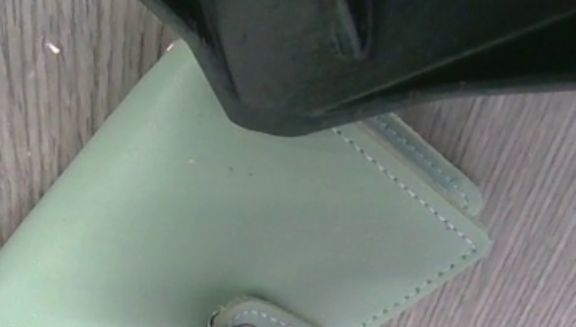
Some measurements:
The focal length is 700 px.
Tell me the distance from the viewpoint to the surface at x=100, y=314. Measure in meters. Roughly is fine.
0.14 meters.
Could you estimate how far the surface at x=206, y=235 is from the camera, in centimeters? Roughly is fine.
14 centimeters.
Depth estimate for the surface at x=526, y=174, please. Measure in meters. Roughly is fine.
0.16 meters.
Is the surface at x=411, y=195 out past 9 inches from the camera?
No.
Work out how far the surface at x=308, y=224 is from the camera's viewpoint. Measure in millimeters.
134 millimeters.
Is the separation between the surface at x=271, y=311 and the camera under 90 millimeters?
No.
